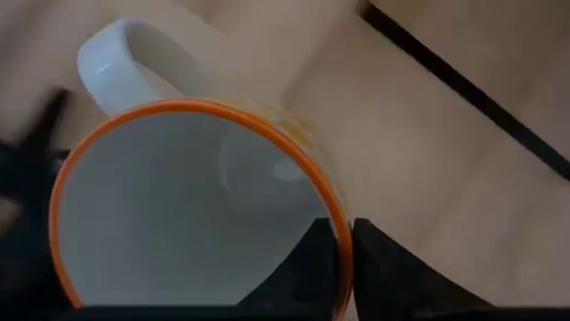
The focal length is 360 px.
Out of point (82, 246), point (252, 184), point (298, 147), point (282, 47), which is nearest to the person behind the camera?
point (298, 147)

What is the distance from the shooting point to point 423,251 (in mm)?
250

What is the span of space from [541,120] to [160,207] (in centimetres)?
25.7

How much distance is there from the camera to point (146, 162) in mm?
135

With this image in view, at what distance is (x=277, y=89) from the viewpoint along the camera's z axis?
0.780ft

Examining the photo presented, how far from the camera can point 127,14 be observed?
23.1 centimetres

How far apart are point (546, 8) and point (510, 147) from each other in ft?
0.321

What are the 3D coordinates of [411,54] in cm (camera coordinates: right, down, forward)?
(8.5, -7.1, 23.8)

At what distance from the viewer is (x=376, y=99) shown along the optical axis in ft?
0.788

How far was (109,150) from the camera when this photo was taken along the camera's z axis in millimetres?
121

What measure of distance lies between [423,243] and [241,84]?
16.8 cm

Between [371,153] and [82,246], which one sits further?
[371,153]

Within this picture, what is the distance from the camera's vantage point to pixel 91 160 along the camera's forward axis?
11.8cm

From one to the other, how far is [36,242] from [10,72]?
0.104 m

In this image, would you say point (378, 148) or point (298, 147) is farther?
point (378, 148)

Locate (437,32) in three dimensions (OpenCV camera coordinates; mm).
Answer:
(103, -86, 238)

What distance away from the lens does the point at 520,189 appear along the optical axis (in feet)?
0.814
